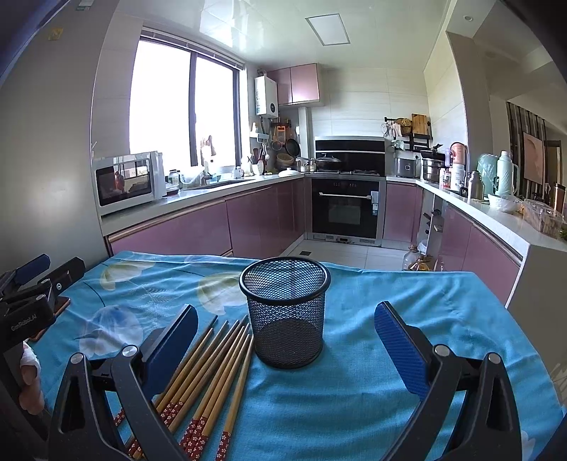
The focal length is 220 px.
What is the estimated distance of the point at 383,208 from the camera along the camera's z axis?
6.934 ft

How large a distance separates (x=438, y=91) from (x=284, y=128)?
2013 mm

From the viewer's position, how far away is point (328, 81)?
225.1cm

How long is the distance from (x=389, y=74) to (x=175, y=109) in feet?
8.31

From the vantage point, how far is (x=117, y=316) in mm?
275

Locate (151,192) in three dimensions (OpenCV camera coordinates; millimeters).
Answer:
(-642, -258, 882)

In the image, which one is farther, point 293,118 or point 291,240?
point 293,118

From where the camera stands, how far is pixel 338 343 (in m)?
0.24

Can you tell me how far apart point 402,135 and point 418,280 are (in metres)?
2.56

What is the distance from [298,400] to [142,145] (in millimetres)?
1704

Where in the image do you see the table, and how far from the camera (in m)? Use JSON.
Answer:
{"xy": [360, 378], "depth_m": 0.187}

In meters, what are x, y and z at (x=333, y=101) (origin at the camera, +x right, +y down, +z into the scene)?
(0.644, -1.883, 2.354)

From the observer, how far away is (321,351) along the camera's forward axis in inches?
9.15

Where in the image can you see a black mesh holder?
(285, 312)

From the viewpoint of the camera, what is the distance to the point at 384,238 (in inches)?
87.85

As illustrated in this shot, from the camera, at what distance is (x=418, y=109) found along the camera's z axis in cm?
193.6

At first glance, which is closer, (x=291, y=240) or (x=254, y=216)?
(x=254, y=216)

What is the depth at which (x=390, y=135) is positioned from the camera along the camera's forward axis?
2207 mm

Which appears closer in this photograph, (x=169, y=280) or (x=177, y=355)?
(x=177, y=355)
